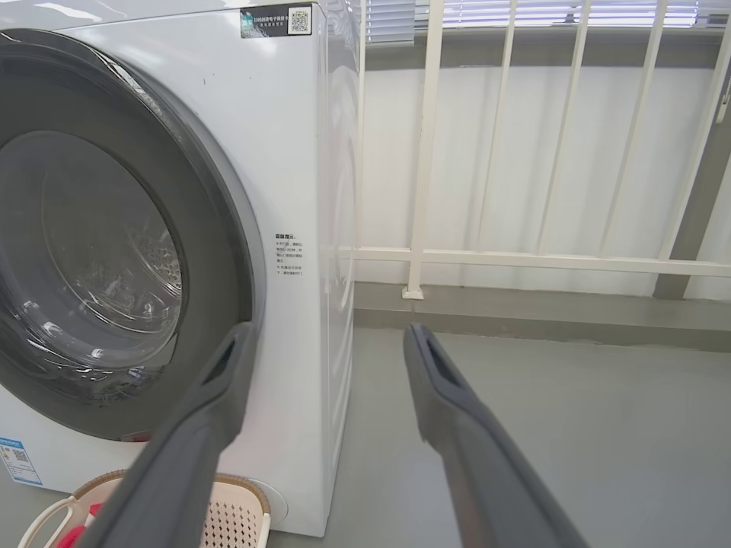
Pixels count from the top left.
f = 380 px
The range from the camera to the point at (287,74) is 0.366 m.
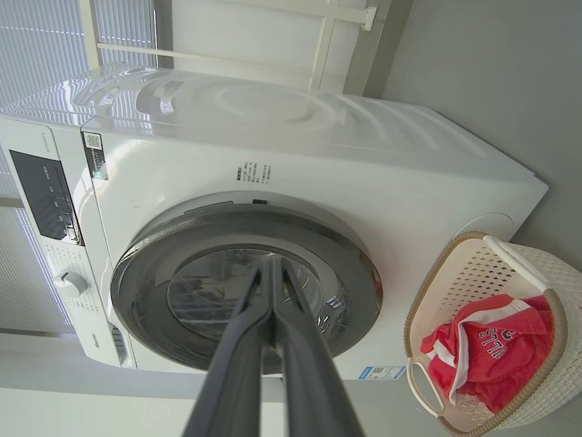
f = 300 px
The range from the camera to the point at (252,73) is 1.303 m.
